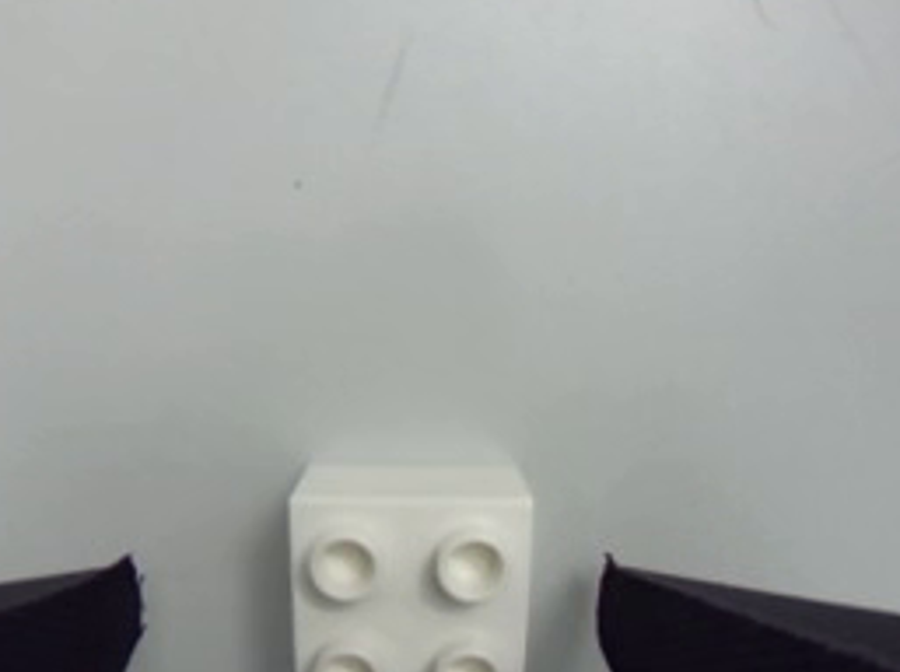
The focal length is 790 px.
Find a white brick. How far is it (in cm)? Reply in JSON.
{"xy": [407, 586], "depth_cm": 10.2}
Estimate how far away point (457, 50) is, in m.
0.110
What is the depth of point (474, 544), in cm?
10.1
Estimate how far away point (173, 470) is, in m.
0.121
